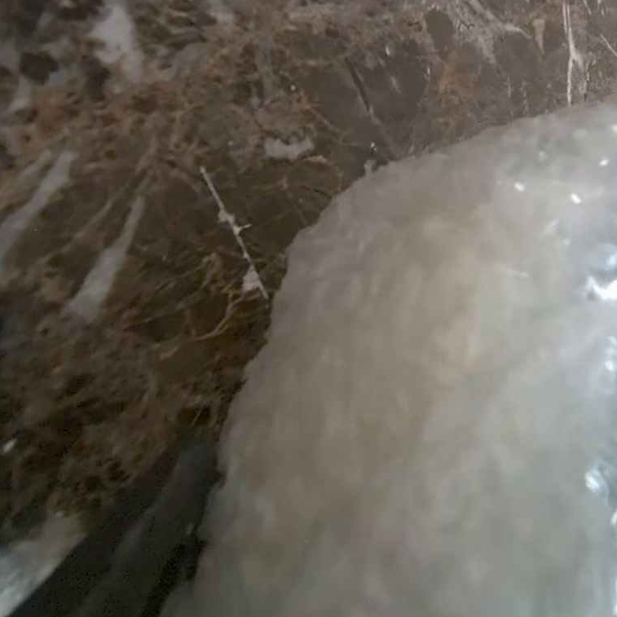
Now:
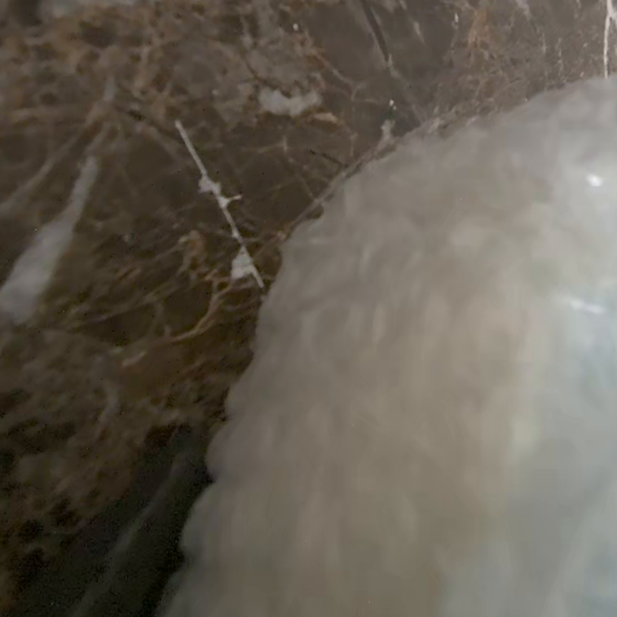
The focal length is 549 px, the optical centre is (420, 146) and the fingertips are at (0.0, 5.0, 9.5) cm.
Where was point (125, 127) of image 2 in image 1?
[164, 173]
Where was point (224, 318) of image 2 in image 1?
[236, 323]
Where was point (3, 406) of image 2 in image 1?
[76, 385]
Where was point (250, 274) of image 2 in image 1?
[257, 287]
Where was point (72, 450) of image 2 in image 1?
[123, 422]
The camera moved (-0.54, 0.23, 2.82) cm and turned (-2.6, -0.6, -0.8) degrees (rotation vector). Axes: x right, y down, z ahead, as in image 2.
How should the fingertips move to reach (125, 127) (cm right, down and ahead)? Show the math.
Same point in image 1: (164, 173)
Lens distortion: small
Without the rotation = (164, 173) rotated by (2.6, 0.6, 0.8) degrees = (171, 144)
Parallax in x = 171 - 125 = 46 px
Pixels from centre = 171 - 420 = -249 px
Depth = (focal length · move right - pixels from centre · move ahead) / parallax = (549 · (-0.54) - (-249) · 2.82) / 46 = (-296.46 - (-702.18)) / 46 = 405.72 / 46 = 8.8 cm
Right of the camera = (x - centre x) · depth / focal length = (125 - 420) · 8.8 / 549 = -4.7 cm
Down from the camera = (y - centre y) · depth / focal length = (127 - 146) · 8.8 / 549 = -0.3 cm
From the fingertips = (right, down, depth) - fingertips = (-4.7, -0.3, 8.8) - (0.0, 5.0, 9.5) = (-4.7, -5.3, -0.7) cm
Between the fingers? no
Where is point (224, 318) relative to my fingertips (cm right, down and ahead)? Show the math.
Same point in image 1: (236, 323)
Lens distortion: small, but non-square pixels can throw off triangulation
Depth by eye ≈ 10.3 cm
Right of the camera ≈ -3.7 cm
Down from the camera ≈ 3.0 cm
From the fingertips = (right, down, depth) - fingertips = (-3.7, 3.0, 10.3) - (0.0, 5.0, 9.5) = (-3.7, -2.0, 0.8) cm
Between the fingers? no
